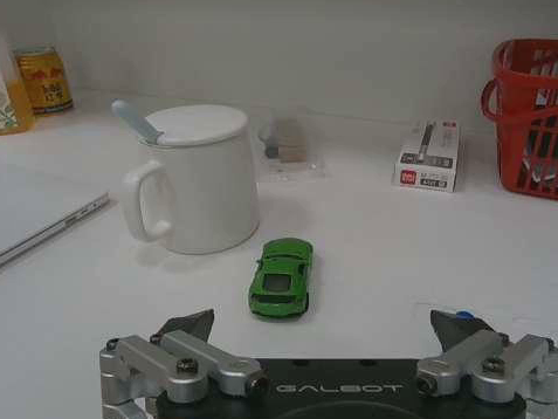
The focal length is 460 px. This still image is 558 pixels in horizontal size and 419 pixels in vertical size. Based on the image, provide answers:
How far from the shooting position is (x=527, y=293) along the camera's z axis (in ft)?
1.000

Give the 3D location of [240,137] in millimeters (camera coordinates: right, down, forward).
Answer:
(-28, -53, 343)

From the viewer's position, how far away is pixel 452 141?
48.8cm

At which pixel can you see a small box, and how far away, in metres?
(428,153), 0.462 metres

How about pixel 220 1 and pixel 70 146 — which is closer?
pixel 70 146

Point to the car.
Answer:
(283,275)

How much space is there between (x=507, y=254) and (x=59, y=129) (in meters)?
0.583

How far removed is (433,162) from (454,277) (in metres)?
0.156

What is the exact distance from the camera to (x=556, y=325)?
277mm

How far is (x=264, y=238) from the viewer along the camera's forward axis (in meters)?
0.382

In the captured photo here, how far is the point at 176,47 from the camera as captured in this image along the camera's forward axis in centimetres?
71.0

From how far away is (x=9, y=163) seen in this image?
0.545 meters

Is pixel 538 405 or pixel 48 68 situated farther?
pixel 48 68

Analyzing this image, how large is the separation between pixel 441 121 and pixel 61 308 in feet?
1.589

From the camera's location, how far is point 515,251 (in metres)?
0.347

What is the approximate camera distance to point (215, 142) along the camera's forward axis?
328 mm

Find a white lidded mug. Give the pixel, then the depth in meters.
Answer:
(195, 179), 0.334 meters

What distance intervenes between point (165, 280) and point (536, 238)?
0.968 feet

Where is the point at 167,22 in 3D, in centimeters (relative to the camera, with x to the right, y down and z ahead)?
(-16.6, -28.1, 69.6)

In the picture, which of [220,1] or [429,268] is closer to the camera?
[429,268]
